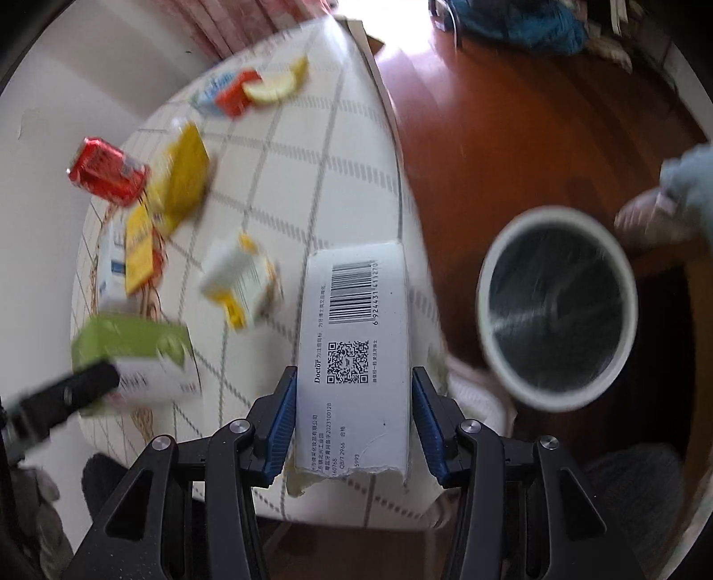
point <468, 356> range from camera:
53.1 centimetres.
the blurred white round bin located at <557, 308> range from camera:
42.6 centimetres.
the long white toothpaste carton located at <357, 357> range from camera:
10.8 centimetres.
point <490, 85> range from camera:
59.4 centimetres.
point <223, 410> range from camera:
16.6 centimetres.
